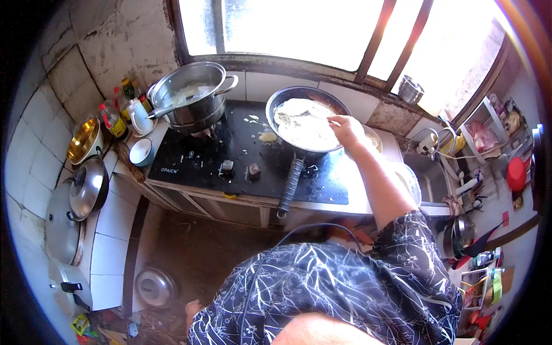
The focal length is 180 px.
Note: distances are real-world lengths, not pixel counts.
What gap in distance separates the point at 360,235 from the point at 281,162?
64.2 cm

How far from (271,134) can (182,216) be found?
943 millimetres

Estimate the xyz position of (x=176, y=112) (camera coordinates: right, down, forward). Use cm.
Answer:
(-31.5, -18.5, 48.1)

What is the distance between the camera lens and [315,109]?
616 mm

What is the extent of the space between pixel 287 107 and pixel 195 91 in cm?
34.6

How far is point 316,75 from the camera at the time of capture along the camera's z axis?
27.33 inches

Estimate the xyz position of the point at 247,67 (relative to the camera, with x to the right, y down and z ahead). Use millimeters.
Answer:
(-125, -462, 691)

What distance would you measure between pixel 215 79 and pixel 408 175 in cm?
94.7

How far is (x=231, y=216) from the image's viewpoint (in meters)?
1.096

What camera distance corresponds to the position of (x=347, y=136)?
1.263 feet

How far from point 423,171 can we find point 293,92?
108.9cm

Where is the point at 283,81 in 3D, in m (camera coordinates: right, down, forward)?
(0.040, -0.408, 0.741)

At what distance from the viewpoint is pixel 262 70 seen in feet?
2.297

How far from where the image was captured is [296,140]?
546 mm

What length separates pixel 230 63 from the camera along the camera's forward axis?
2.201 feet

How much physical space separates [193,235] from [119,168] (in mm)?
754

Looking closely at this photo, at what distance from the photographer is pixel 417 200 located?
604mm

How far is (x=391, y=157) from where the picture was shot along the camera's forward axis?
77.2 centimetres
